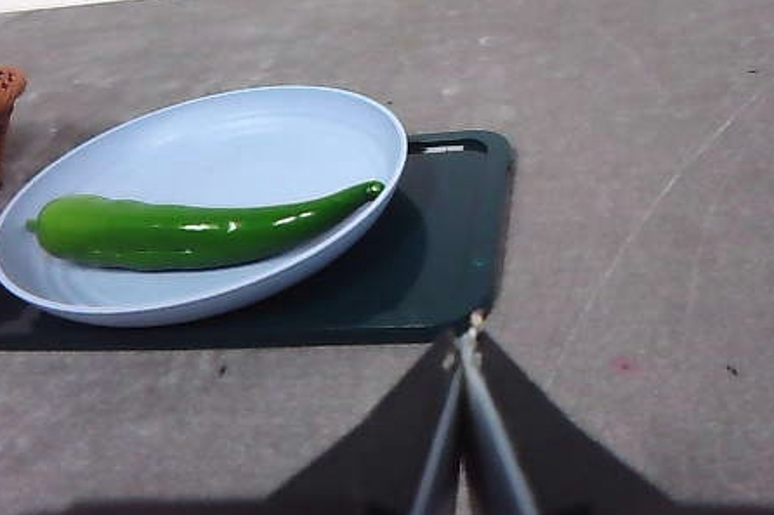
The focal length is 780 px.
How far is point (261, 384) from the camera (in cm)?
30.6
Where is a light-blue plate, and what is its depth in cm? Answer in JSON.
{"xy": [262, 146], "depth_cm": 44.3}
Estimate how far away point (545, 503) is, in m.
0.078
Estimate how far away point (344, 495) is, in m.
0.079
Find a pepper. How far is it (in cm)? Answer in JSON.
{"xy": [92, 229], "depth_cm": 35.5}
